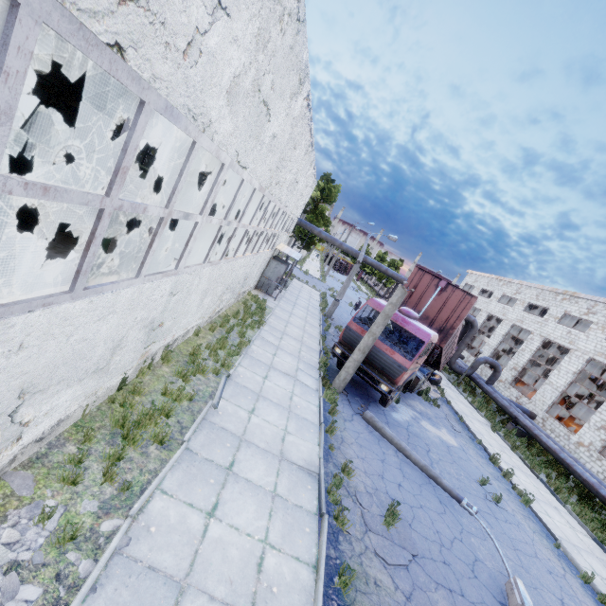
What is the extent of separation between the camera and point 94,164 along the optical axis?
11.3 metres

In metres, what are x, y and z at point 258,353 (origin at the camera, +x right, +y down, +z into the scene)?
(-1.64, 1.88, 11.27)

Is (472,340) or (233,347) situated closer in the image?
(233,347)

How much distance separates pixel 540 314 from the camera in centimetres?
4425

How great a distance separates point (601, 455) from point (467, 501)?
16.9 m

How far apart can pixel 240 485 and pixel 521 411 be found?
75.0 feet

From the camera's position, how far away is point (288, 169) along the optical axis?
1066 centimetres

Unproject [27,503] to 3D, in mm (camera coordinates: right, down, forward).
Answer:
(-3553, 2587, 3914)

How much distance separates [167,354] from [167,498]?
151 inches

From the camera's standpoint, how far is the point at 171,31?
9.36 ft

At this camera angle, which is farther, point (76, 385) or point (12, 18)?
point (76, 385)

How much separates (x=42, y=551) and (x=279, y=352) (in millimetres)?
9055

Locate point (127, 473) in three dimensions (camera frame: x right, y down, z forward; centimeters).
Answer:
(-284, 276, 489)

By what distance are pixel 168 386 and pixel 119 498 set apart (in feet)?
9.43

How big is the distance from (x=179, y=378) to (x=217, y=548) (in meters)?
3.90

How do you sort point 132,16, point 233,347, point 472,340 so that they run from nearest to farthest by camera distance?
point 132,16 < point 233,347 < point 472,340

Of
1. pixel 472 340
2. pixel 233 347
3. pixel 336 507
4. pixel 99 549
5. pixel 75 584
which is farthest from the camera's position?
pixel 472 340

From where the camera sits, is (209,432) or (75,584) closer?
(75,584)

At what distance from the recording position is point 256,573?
14.9 ft

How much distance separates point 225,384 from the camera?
8.44 metres

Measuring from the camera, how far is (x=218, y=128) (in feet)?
15.1

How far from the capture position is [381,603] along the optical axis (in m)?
5.11

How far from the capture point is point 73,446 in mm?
4844
